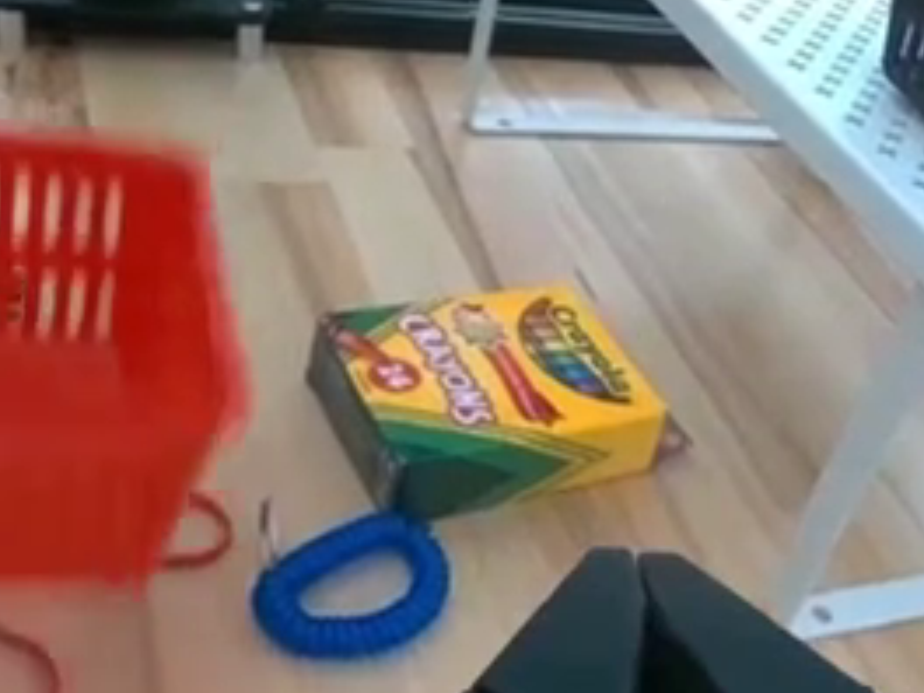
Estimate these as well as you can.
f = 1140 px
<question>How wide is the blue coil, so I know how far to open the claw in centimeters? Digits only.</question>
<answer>5.4</answer>
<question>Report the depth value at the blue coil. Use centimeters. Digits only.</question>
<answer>30.0</answer>
